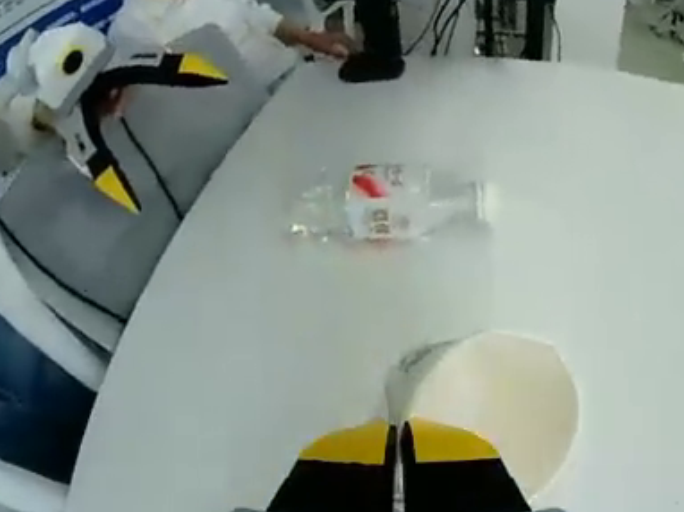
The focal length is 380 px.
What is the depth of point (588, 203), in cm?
32.0
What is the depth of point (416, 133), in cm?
41.5
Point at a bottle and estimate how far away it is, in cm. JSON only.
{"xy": [384, 201], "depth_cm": 27.1}
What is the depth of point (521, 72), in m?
0.511
